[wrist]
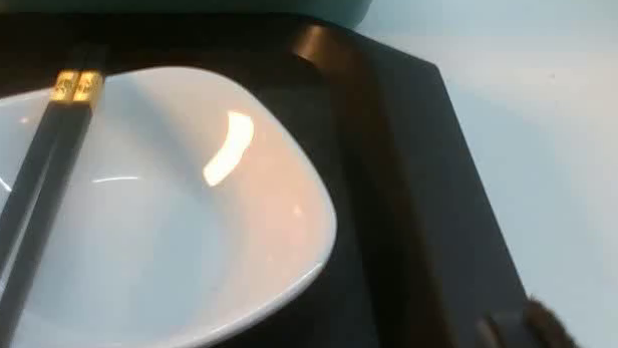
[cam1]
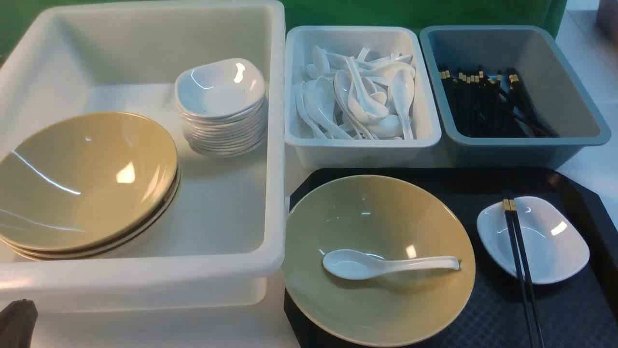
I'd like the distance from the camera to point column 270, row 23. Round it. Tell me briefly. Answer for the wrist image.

Roughly 0.39 m from the viewpoint.

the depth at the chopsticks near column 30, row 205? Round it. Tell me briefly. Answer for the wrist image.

Maybe 0.28 m.

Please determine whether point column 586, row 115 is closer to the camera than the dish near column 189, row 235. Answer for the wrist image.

no

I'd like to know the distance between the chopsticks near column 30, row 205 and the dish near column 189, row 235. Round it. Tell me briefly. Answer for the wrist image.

I'd say 0.05 m.

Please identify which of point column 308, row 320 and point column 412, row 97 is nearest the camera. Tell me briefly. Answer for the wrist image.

Point column 308, row 320 is nearer.

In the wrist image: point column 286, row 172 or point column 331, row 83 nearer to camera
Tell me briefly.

Point column 286, row 172.

